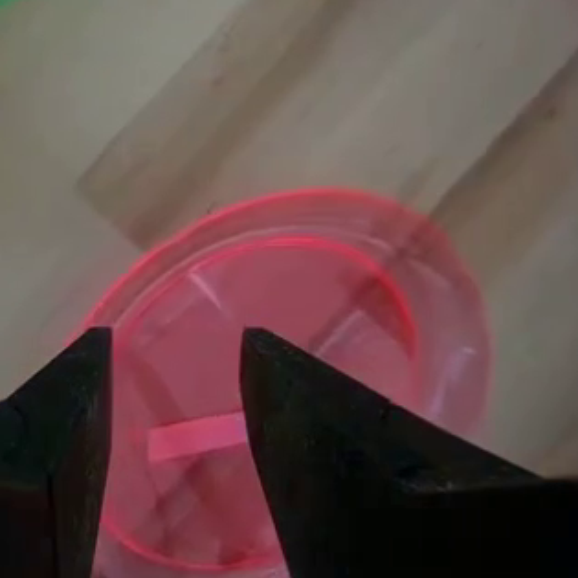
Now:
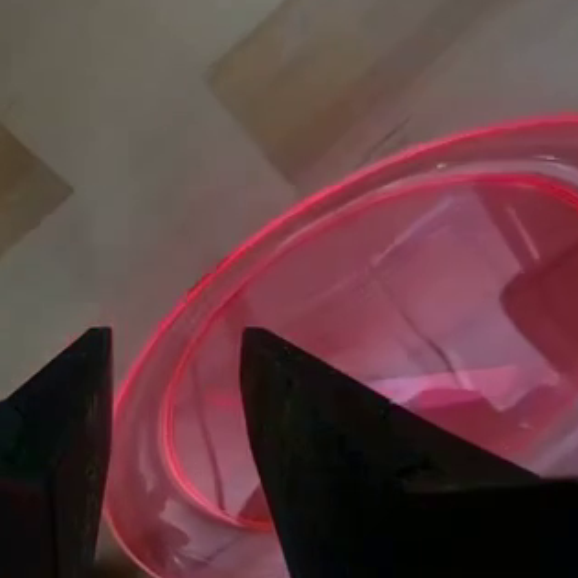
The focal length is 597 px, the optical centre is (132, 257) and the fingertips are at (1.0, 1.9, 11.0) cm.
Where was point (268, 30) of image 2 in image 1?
[114, 148]
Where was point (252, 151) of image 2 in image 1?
[112, 230]
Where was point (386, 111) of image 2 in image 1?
[200, 195]
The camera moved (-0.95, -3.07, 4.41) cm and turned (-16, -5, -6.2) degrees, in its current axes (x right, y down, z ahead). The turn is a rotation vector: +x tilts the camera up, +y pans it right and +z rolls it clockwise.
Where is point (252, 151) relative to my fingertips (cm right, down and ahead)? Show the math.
Match in image 1: (112, 230)
Lens distortion: small
With the camera's turn undone = (112, 230) rotated by (16, 5, 6.2) degrees = (177, 57)
Shift in y = 57 − 151 = -94 px
Pixels from centre = 57 − 257 = -200 px
Depth = (focal length × move down − pixels from centre × move ahead) ÷ shift = (597 × (-3.07) − (-200) × 4.41) ÷ (-94) = (-1832.79 − (-882)) ÷ (-94) = -950.79 ÷ (-94) = 10.1 cm
Right of the camera = (x − centre x) × depth ÷ focal length = (252 − 132) × 10.1 ÷ 597 = 2.0 cm
Down from the camera = (y − centre y) × depth ÷ focal length = (151 − 257) × 10.1 ÷ 597 = -1.8 cm
From the fingertips = (right, down, depth) − fingertips = (2.0, -1.8, 10.1) − (1.0, 1.9, 11.0) = (1.0, -3.7, -0.9) cm
Between the fingers? no
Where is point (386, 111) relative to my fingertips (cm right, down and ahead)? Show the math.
Match in image 1: (200, 195)
Lens distortion: small
With the camera's turn undone = (200, 195) rotated by (16, 5, 6.2) degrees = (277, 26)
Shift in x = 277 − 386 = -109 px
Pixels from centre = 277 − 132 = 145 px
Depth = (focal length × move right − pixels from centre × move ahead) ÷ shift = (597 × (-0.95) − 145 × 4.41) ÷ (-109) = (-567.15 − 639.45) ÷ (-109) = -1206.6 ÷ (-109) = 11.1 cm
Right of the camera = (x − centre x) × depth ÷ focal length = (386 − 132) × 11.1 ÷ 597 = 4.7 cm
Down from the camera = (y − centre y) × depth ÷ focal length = (111 − 257) × 11.1 ÷ 597 = -2.7 cm
From the fingertips = (right, down, depth) − fingertips = (4.7, -2.7, 11.1) − (1.0, 1.9, 11.0) = (3.7, -4.6, 0.1) cm
Between the fingers? no
